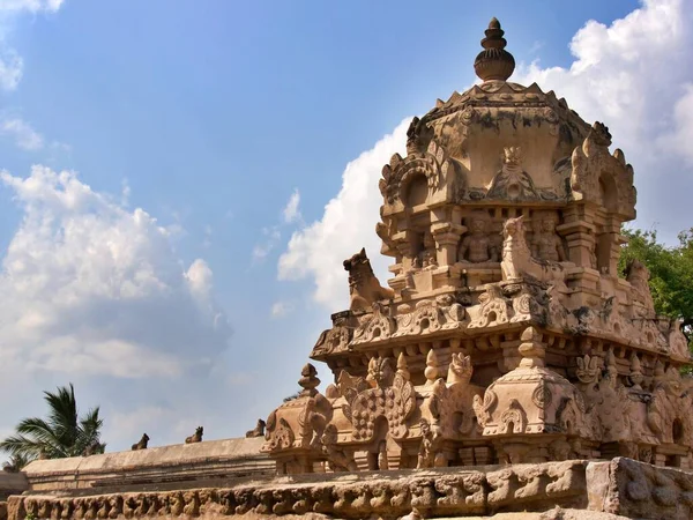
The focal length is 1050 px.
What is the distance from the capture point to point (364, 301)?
732 inches

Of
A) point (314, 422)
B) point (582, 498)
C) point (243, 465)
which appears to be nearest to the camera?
point (582, 498)

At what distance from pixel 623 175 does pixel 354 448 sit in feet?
22.4

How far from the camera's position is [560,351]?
16266 millimetres

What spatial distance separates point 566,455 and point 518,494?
7569 mm

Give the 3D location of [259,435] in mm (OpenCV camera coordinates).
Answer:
(-1830, 3673, 22125)

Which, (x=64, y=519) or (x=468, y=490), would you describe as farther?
(x=64, y=519)

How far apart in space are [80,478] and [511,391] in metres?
14.2

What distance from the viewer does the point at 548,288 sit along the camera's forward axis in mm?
16188

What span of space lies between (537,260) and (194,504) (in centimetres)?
861

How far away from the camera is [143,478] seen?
23.2 metres

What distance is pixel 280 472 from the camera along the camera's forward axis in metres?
18.1

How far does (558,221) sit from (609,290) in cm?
146

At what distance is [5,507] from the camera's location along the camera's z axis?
1380 cm

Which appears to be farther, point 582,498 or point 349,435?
point 349,435

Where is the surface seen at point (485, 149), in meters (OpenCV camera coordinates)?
(2.40, -1.90, 18.17)

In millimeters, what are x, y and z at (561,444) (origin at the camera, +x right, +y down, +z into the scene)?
(3016, 2579, 14758)

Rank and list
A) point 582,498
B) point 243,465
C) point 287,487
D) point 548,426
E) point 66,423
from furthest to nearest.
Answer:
point 66,423 > point 243,465 > point 548,426 > point 287,487 > point 582,498

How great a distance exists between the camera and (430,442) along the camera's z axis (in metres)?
15.2

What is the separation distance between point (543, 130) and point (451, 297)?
3634 mm

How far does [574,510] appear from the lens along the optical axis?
698 centimetres

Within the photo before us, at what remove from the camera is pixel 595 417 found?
15625mm
